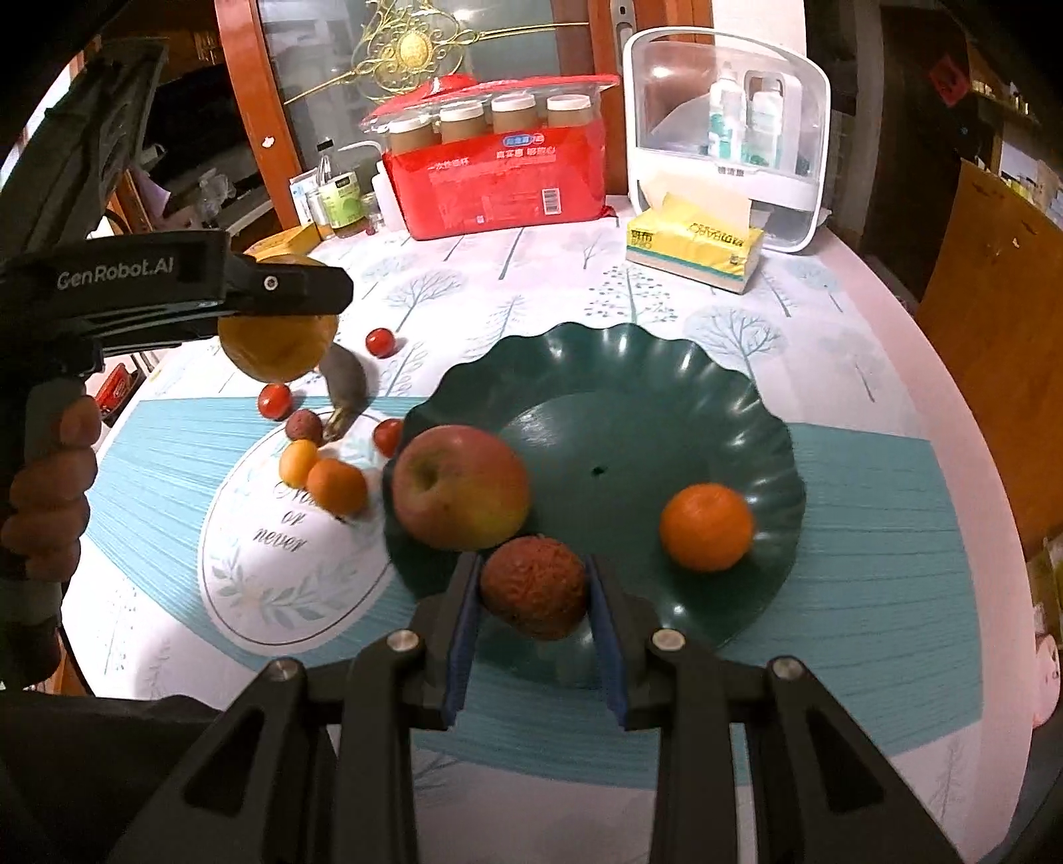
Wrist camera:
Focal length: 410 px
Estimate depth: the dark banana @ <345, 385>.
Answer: The camera is 29.5 cm from the dark banana @ <345, 385>.
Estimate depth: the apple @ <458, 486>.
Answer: The camera is 17.7 cm from the apple @ <458, 486>.
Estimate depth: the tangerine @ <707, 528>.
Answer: The camera is 17.2 cm from the tangerine @ <707, 528>.
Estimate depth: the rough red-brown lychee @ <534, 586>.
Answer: The camera is 10.1 cm from the rough red-brown lychee @ <534, 586>.
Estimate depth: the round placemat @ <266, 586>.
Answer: The camera is 21.9 cm from the round placemat @ <266, 586>.
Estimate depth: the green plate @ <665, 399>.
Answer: The camera is 26.5 cm from the green plate @ <665, 399>.
